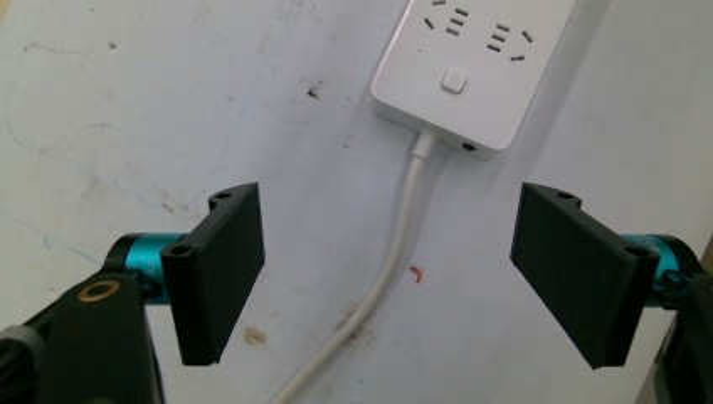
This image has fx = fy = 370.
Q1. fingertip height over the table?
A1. 12.1 centimetres

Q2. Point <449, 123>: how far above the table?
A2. 2.9 centimetres

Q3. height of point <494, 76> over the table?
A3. 2.9 centimetres

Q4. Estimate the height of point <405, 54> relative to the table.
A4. 2.9 centimetres

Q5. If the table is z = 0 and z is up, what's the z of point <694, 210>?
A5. 0.0 centimetres

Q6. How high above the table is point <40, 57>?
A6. 0.0 centimetres

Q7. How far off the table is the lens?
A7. 23.5 centimetres

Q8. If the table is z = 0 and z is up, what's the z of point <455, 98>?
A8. 2.9 centimetres

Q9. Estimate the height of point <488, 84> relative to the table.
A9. 2.9 centimetres

